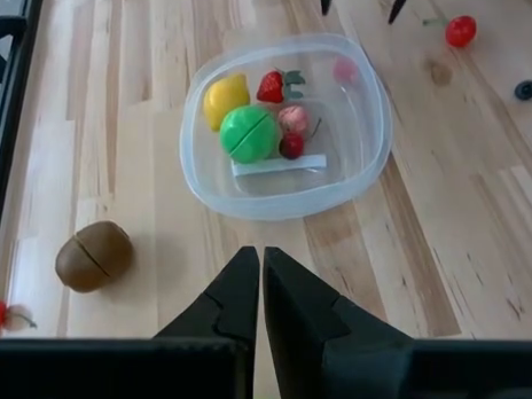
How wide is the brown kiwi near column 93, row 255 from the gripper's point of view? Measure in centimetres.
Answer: Around 6.4 cm across.
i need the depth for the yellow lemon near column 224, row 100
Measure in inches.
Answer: I'd estimate 13.5 in.
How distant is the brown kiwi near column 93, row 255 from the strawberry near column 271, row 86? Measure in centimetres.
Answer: Looks like 21.4 cm.
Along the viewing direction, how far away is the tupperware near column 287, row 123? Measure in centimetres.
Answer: 32.1 cm from the camera.
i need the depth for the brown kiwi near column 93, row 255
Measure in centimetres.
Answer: Estimated at 29.9 cm.
